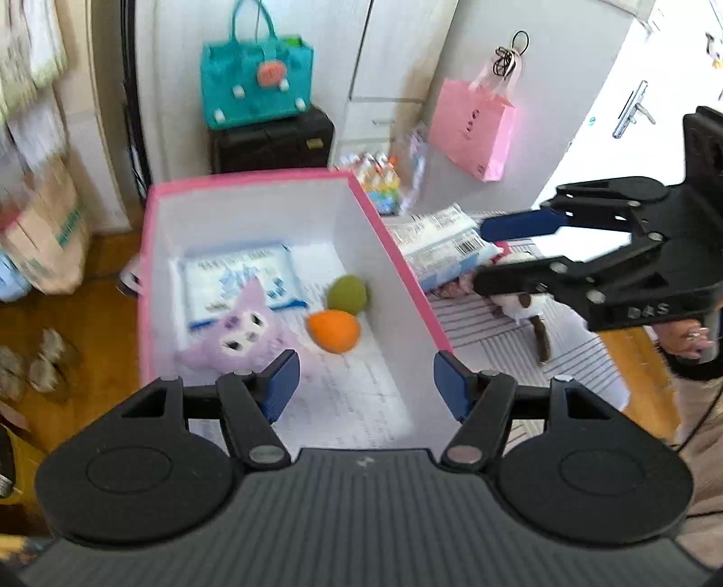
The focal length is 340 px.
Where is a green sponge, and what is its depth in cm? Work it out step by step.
Pixel: (347, 295)
Opposite edges: (328, 288), (369, 299)
Apparent size = sqrt((369 - 328)^2 + (299 - 288)^2) = 42 px
Actual size ≈ 4.2 cm
Depth = focal length * actual size / apparent size = 340 * 4.2 / 42 = 34.0 cm
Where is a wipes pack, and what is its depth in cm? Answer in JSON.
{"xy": [239, 280], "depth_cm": 33.6}
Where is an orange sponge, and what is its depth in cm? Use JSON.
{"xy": [333, 331], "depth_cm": 30.8}
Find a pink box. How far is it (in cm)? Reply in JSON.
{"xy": [393, 253], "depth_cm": 28.5}
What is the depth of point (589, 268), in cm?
13.3
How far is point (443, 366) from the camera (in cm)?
13.2
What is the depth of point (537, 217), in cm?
19.7
